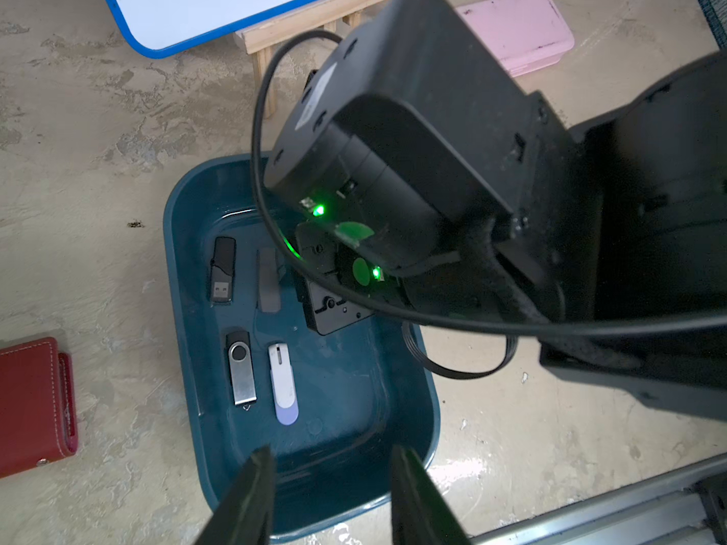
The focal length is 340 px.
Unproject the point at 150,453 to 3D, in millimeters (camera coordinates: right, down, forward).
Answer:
(-158, 126, 243)

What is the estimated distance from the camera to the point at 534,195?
9.1cm

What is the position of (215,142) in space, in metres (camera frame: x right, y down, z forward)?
(-0.142, -0.115, 0.315)

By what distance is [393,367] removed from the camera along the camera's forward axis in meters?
0.294

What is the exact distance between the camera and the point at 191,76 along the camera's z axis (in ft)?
1.063

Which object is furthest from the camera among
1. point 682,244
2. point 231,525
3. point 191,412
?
point 191,412

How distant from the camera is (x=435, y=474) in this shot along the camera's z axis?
0.987 feet

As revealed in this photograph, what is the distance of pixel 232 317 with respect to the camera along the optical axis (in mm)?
278

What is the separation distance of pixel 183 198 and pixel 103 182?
108 mm

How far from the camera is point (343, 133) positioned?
0.080 m

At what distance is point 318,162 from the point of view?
0.084m

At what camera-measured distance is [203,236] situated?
0.281m

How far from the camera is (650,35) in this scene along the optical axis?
1.813 feet

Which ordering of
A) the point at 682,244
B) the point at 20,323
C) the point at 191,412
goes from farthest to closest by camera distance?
1. the point at 20,323
2. the point at 191,412
3. the point at 682,244

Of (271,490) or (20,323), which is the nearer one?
(271,490)

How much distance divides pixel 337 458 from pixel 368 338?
95mm

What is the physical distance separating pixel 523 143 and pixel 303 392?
0.802ft

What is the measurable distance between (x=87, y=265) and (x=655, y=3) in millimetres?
850

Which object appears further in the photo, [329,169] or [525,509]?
[525,509]

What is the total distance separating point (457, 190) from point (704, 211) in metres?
0.056

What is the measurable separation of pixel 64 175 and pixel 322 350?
0.259 meters

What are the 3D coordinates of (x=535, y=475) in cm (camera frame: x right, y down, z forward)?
(15.7, 17.5, 32.9)

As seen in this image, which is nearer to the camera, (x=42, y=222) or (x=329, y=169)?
(x=329, y=169)
